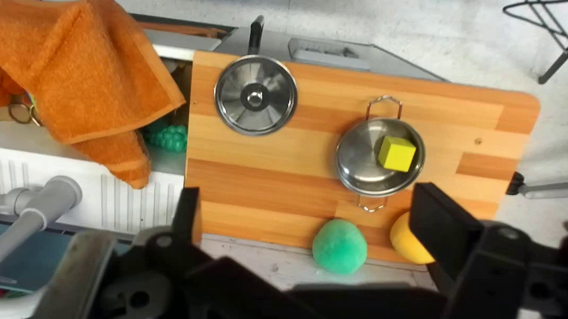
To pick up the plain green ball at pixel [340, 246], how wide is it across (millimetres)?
77 mm.

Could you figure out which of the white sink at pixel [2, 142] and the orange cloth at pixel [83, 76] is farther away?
The white sink.

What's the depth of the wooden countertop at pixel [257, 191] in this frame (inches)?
22.0 in.

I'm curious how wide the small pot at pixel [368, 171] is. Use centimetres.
10.9 cm.

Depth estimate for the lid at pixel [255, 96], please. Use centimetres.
49.1 cm.

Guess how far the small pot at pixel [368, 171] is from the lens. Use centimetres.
51.7 cm.

